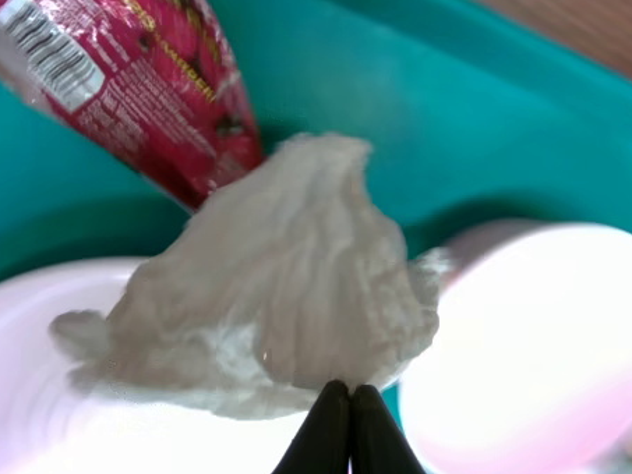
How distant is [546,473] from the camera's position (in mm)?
174

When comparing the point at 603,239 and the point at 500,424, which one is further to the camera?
the point at 500,424

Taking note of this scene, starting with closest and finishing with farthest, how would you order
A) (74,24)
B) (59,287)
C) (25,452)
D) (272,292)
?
(272,292)
(74,24)
(59,287)
(25,452)

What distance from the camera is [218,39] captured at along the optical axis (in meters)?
0.15

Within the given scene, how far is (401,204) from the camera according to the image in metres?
0.18

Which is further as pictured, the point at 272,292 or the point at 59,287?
the point at 59,287

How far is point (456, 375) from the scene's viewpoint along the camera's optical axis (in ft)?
0.50

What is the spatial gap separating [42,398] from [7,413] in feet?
0.05

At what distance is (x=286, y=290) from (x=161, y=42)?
0.294 ft

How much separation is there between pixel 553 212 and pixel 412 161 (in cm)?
7.0

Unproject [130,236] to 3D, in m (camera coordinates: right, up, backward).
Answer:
(-0.067, 0.000, -0.169)

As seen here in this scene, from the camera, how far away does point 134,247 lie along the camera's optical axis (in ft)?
0.56

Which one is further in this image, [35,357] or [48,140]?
[35,357]

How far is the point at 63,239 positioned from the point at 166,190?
0.132 ft

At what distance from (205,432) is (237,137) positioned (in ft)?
0.42

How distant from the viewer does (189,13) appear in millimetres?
146

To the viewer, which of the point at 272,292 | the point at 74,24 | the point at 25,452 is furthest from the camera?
the point at 25,452

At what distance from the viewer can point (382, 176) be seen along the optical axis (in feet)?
0.57

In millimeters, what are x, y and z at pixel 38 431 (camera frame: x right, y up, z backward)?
(-112, -79, -190)

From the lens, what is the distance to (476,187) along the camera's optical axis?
0.18 metres

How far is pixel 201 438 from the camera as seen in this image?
200 mm

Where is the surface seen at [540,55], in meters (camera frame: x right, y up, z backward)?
(0.082, 0.066, -0.159)
